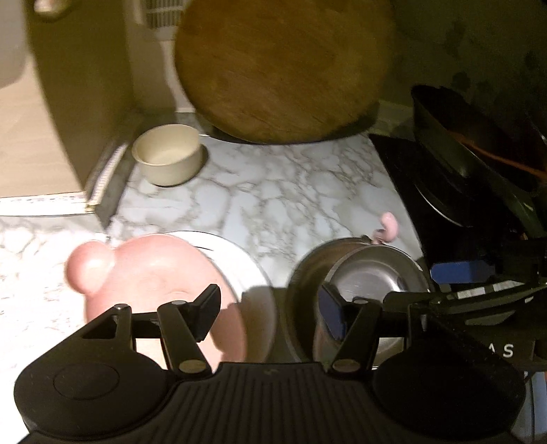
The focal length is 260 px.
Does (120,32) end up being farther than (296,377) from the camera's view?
Yes

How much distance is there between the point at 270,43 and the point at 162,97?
0.23 m

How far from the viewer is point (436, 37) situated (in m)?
0.44

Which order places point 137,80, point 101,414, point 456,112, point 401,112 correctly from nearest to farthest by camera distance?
1. point 101,414
2. point 137,80
3. point 456,112
4. point 401,112

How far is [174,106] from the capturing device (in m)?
0.45

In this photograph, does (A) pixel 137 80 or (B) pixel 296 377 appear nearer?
(B) pixel 296 377

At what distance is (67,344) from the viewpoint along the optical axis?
0.179 ft

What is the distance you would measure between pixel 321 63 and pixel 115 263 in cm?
41.2

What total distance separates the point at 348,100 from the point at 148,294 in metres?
0.45

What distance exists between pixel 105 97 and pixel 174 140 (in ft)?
0.49

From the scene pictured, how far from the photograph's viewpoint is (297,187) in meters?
0.43

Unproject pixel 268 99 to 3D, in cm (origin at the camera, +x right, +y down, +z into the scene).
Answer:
(-0.8, -20.6, 40.6)

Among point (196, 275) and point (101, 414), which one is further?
point (196, 275)

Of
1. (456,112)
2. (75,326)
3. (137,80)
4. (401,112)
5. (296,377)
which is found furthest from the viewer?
(401,112)

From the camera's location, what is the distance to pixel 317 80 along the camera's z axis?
1.281ft

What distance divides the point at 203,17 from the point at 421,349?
40.3 centimetres

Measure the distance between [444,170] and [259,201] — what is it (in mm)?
320

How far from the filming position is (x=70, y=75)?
0.670ft

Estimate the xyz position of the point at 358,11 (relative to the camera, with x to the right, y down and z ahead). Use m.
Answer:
(0.130, -0.323, 0.288)

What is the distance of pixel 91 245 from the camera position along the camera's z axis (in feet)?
0.82

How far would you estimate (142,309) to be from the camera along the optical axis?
24.2cm

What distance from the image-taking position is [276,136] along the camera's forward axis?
474mm

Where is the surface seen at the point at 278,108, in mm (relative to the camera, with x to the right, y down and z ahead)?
(10, -197, 425)
